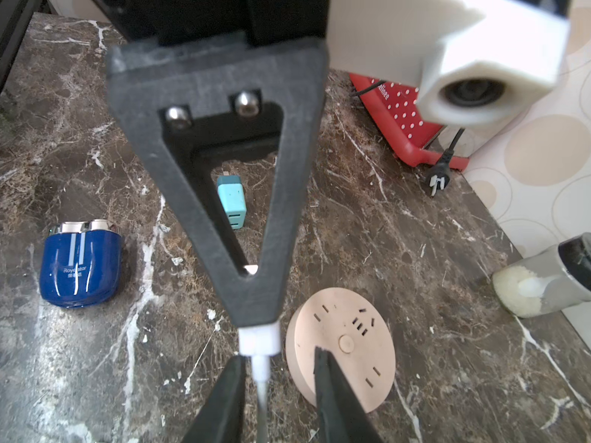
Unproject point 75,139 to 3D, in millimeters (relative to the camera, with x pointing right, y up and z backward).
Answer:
(-267, 93, -289)

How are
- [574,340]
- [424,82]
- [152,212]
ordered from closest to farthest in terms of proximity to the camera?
[424,82] < [152,212] < [574,340]

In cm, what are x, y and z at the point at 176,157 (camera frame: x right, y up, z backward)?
(-3.7, 1.8, -7.6)

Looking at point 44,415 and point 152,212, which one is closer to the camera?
point 44,415

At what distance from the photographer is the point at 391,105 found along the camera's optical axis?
18.11 inches

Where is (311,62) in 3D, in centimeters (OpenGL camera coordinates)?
(0.4, 4.1, -7.0)

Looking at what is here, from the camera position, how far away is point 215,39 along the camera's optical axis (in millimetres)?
70

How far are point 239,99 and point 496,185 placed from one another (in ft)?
1.904

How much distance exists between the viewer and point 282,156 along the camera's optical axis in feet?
0.245

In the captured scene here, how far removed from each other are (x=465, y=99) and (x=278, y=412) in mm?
242

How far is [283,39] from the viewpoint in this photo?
6.9 cm

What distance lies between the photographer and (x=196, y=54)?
0.227 feet

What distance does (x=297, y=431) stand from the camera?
215 millimetres

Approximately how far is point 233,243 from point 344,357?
0.187 metres

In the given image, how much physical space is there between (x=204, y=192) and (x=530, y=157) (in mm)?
570

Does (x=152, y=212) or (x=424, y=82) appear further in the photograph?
(x=152, y=212)

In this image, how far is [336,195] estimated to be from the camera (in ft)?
1.233

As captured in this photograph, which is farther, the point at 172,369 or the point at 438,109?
the point at 172,369

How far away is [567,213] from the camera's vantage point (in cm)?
41.8

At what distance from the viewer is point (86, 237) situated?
20.7cm

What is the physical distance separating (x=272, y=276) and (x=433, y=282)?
1.088ft

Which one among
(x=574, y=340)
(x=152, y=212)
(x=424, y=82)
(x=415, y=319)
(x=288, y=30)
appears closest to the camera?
(x=288, y=30)

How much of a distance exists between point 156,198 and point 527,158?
584 millimetres
